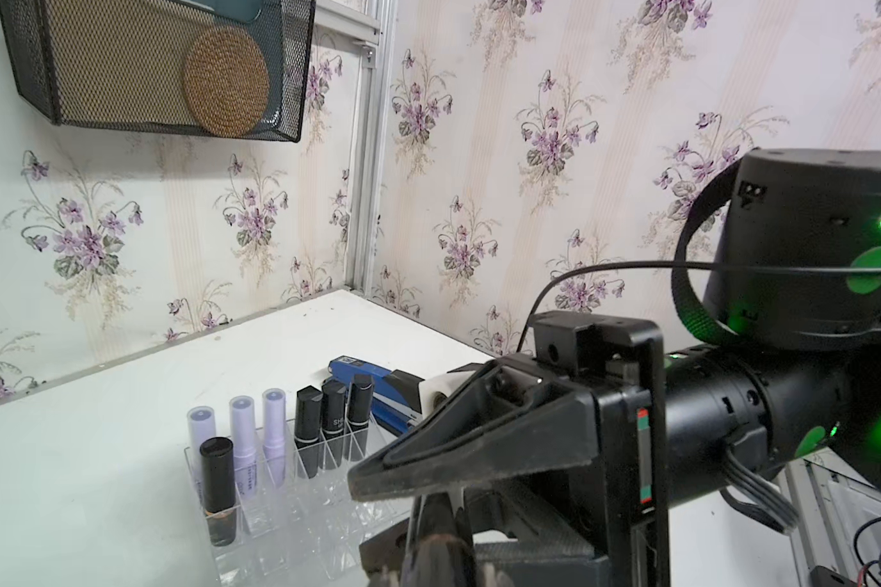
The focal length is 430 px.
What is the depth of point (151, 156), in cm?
50.1
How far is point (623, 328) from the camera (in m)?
0.138
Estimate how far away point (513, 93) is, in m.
0.649
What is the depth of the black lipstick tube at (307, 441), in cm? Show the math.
Physical size: about 7.5 cm
Opposite edges: (306, 477), (309, 386)
Apparent size = sqrt((309 - 306)^2 + (477 - 386)^2) = 91 px
Distance = focal length * physical size / apparent size = 430 * 7.5 / 91 = 35.4 cm
